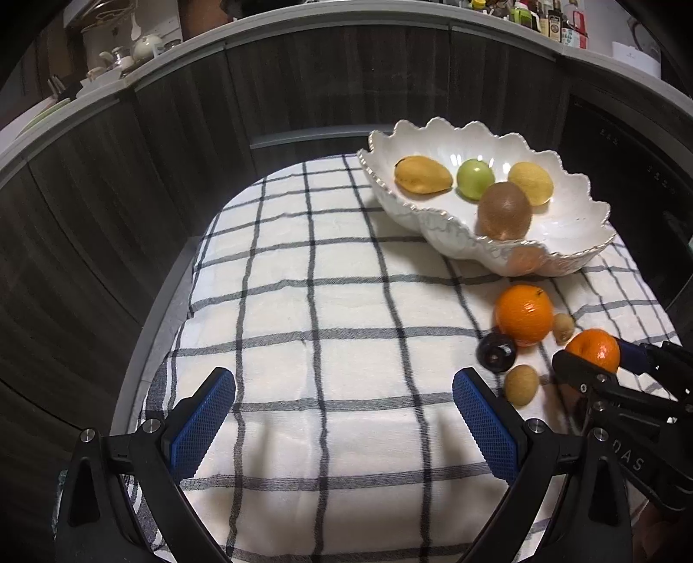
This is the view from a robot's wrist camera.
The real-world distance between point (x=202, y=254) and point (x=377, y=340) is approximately 21.2 cm.
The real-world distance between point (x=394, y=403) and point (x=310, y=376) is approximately 5.8 cm.
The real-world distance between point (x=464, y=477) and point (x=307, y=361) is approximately 12.9 cm.
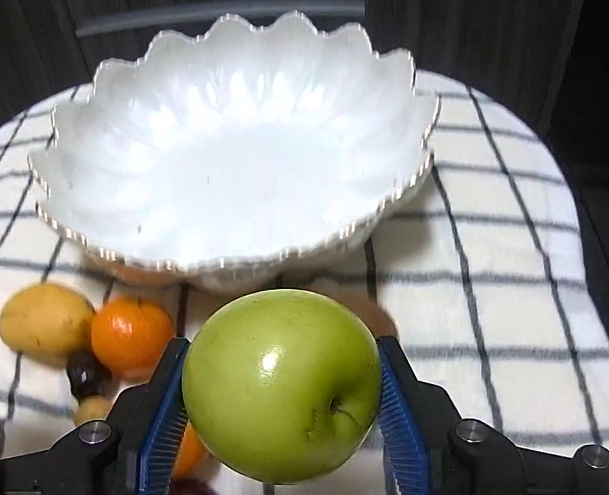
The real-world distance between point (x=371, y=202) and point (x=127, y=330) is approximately 17.0 cm.
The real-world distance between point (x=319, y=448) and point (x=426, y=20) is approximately 80.3 cm.
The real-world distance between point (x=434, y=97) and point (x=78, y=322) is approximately 26.2 cm.
